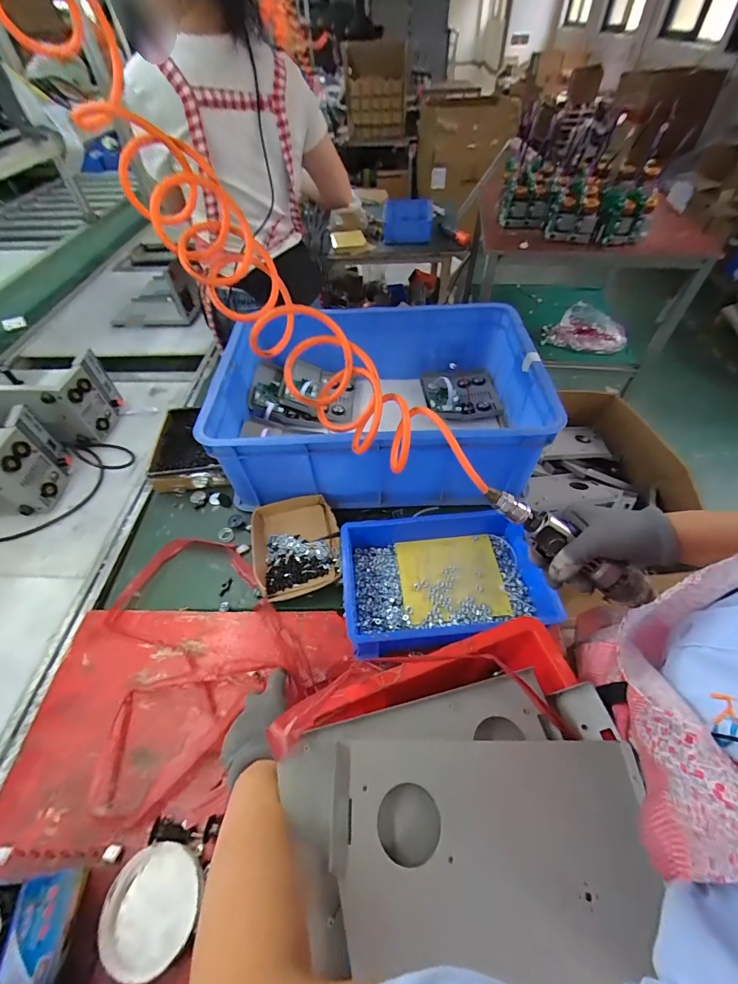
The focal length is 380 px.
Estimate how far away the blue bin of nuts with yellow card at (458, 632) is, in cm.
60.9
